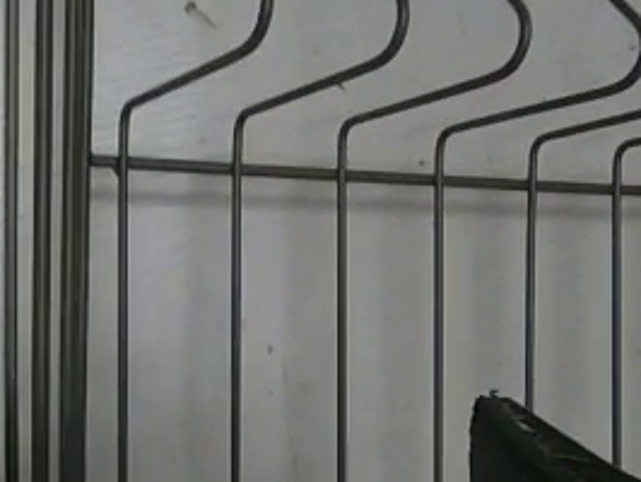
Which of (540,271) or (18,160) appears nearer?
(18,160)

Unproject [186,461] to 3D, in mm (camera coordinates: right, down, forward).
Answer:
(-38, 63, 263)

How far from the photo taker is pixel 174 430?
263mm

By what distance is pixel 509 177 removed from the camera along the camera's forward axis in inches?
12.14

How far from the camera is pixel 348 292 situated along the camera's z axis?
28.5 centimetres

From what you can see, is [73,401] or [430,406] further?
[430,406]

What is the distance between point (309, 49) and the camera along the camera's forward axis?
0.286m

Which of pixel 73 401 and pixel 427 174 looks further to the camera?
pixel 427 174

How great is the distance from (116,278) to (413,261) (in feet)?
0.299

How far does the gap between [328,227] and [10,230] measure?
92 millimetres

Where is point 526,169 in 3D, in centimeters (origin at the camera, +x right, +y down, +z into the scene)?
(6.6, -2.2, 31.1)

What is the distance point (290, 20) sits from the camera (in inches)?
11.23

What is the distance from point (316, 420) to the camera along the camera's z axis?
0.914 ft

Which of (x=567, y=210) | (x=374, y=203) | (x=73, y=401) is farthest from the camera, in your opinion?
(x=567, y=210)

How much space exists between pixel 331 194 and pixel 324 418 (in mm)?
67

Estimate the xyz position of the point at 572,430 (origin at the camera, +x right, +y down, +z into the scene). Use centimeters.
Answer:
(8.2, 6.2, 31.0)

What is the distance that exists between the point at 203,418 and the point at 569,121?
0.505 ft

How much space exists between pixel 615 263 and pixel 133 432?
166mm

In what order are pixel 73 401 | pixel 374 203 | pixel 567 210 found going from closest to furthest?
pixel 73 401 < pixel 374 203 < pixel 567 210

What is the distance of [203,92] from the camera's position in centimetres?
27.4

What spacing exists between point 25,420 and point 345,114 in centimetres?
18.1

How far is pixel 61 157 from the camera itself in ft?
0.848

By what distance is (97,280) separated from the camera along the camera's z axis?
0.259 meters
